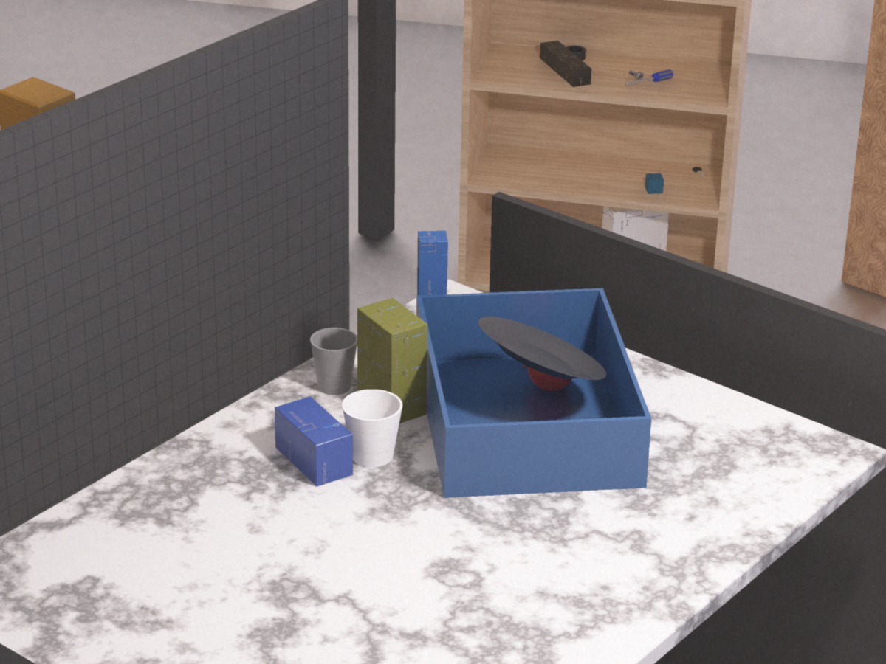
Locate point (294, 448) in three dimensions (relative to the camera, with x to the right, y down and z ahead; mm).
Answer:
(-219, 172, 3311)

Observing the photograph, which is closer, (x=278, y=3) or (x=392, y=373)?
(x=392, y=373)

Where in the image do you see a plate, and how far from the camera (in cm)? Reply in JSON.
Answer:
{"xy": [541, 350], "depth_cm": 346.4}

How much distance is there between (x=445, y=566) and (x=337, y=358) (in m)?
0.484

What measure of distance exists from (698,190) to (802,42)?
1.588m

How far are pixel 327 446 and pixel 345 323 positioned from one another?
830 mm

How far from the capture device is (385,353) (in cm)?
338.5

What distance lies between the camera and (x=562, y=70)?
16.816ft

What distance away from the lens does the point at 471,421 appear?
344.1 centimetres

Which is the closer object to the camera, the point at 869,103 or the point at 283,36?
the point at 283,36

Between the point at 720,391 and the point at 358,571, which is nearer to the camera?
the point at 358,571

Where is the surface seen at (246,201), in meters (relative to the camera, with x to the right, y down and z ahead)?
(-0.327, -0.219, 3.728)

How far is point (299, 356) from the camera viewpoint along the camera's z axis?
3.986m

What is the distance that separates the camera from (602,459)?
3259 millimetres

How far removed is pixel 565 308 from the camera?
11.751 ft

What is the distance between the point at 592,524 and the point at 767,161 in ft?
9.788

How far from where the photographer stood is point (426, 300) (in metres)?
3.546

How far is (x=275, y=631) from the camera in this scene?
2974 mm
